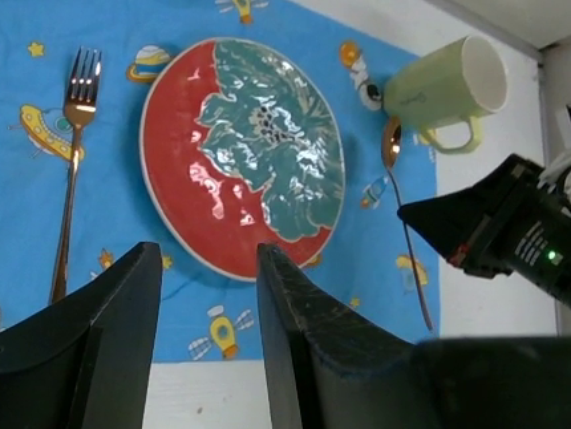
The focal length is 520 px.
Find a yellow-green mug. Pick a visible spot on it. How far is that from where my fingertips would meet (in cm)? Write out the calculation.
Where the fingertips would meet: pixel (204, 252), depth: about 14.9 cm
Yellow-green mug: pixel (445, 93), depth: about 51.8 cm
Ahead = object depth - fingertip depth = 51.8 - 14.9 = 36.9 cm
Right of the fingertips: about 22.6 cm
Down from the fingertips: about -11.9 cm
Distance = sqrt(ahead^2 + right^2 + down^2) = sqrt(36.9^2 + 22.6^2 + (-11.9)^2) = 44.9 cm
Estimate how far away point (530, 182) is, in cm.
38.2
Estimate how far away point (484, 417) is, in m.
0.031
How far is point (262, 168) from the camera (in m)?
0.477
